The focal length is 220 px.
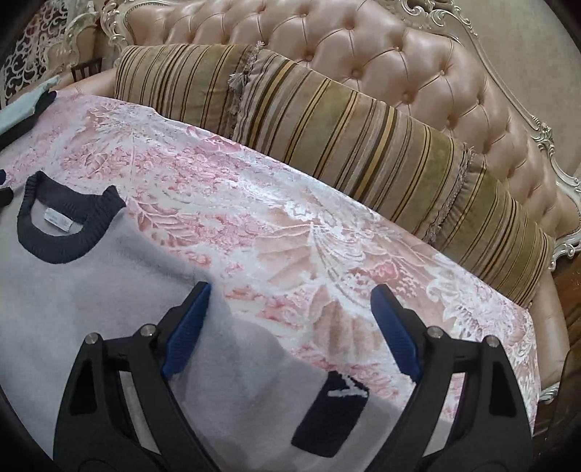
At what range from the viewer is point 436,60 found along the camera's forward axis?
36.9 cm

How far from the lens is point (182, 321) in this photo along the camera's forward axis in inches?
3.00

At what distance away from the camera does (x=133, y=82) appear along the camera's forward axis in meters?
0.418

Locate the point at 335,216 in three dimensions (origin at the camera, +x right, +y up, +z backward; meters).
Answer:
(0.036, 0.009, -0.192)

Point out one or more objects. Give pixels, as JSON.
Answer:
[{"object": "navy cuff", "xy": [329, 418]}]

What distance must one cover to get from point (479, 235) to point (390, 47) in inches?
20.02

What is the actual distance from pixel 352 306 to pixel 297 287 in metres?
0.041

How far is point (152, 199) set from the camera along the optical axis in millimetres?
149

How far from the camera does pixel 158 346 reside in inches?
2.45

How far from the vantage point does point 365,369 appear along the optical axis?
0.115 metres

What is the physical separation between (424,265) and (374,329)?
9.3 cm

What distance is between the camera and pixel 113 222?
11.3 centimetres

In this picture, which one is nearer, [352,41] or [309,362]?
[309,362]

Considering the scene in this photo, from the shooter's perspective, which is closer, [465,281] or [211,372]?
[211,372]

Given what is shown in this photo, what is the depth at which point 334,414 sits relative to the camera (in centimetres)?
8.4

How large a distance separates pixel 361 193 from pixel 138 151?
36.5 cm

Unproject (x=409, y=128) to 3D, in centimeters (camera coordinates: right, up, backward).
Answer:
(23.0, 19.6, -37.2)

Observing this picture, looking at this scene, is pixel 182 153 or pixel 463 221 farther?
pixel 463 221
